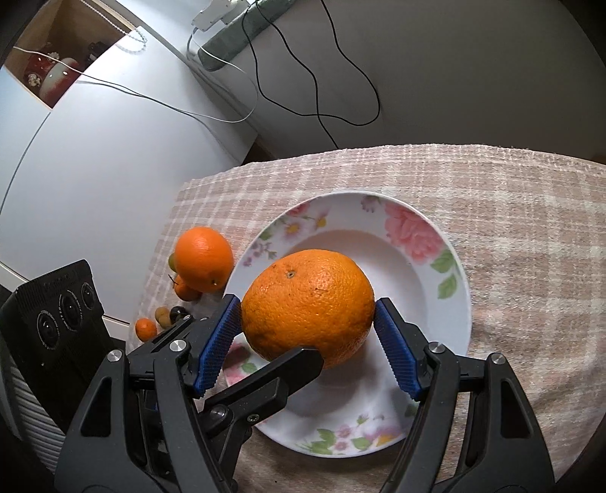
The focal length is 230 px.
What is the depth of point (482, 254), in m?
0.123
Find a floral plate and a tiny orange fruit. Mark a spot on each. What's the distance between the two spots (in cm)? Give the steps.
Floral plate: at (354, 410), depth ≈ 11.1 cm
Tiny orange fruit: at (314, 298), depth ≈ 10.0 cm
Gap across the image ≈ 8.1 cm
Depth gap = 11.1 − 10.0 = 1.1 cm
Straight-line distance = √(gap across the image² + depth gap²) = √(8.1² + 1.1²) = 8.2 cm
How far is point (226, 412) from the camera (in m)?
0.064
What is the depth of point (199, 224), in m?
0.340
